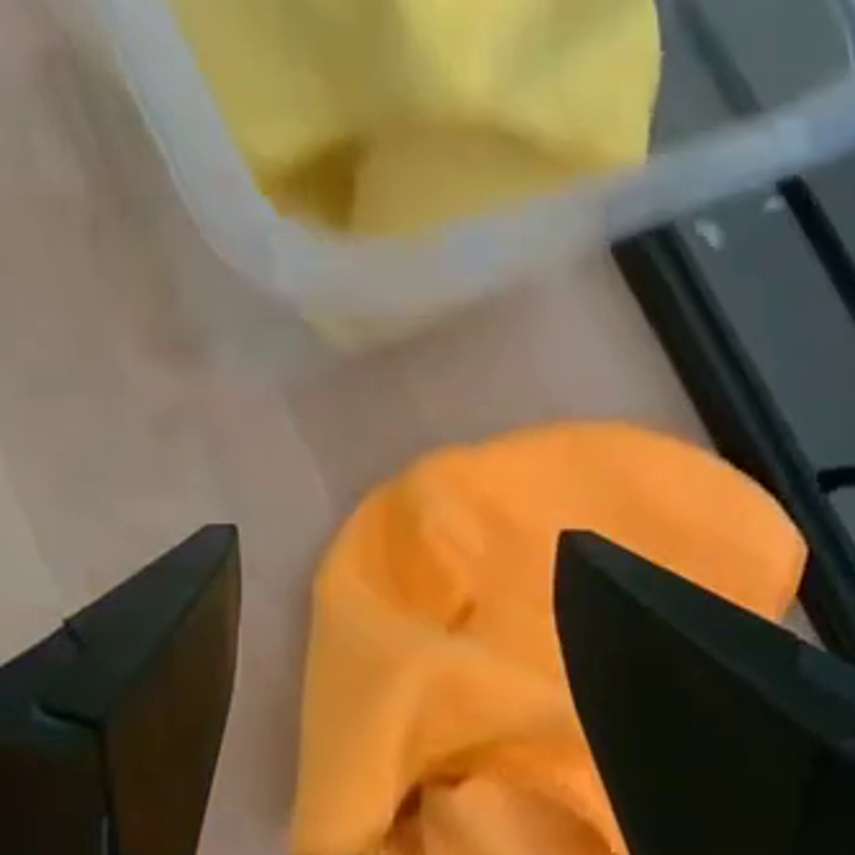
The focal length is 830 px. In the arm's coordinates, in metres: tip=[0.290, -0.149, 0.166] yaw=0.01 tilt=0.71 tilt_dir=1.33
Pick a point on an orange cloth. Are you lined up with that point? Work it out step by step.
Orange cloth: at (453, 786)
Going straight down, the gripper lands at: (253, 636)
Offset right in the picture ≈ 0.049 m
Offset up in the picture ≈ -0.040 m
Picture right, in the arm's axes = (cos(yaw), sin(yaw)) = (cos(0.01), sin(0.01)) = (1.000, 0.010)
Picture up, in the arm's axes = (-sin(yaw), cos(yaw)) = (-0.010, 1.000)
Move = offset right * picture right + offset up * picture up = 0.049 * (1.000, 0.010) + (-0.040) * (-0.010, 1.000) = (0.049, -0.040) m
Goal = tip + move = (0.290, -0.149) + (0.049, -0.040) = (0.339, -0.189) m
Distance to move = sqrt(0.049^2 + (-0.040)^2) = 0.063 m
Lined up (within 0.02 m)? 0.063 >= 0.02, so no
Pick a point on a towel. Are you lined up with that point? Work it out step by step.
Towel: at (440, 73)
Going straight down, the gripper lands at: (253, 636)
Offset right in the picture ≈ 0.030 m
Offset up in the picture ≈ 0.134 m
Picture right, in the arm's axes = (cos(yaw), sin(yaw)) = (cos(0.01), sin(0.01)) = (1.000, 0.010)
Picture up, in the arm's axes = (-sin(yaw), cos(yaw)) = (-0.010, 1.000)
Move = offset right * picture right + offset up * picture up = 0.030 * (1.000, 0.010) + 0.134 * (-0.010, 1.000) = (0.029, 0.134) m
Goal = tip + move = (0.290, -0.149) + (0.029, 0.134) = (0.319, -0.015) m
Distance to move = sqrt(0.029^2 + 0.134^2) = 0.137 m
Lined up (within 0.02 m)? 0.137 >= 0.02, so no
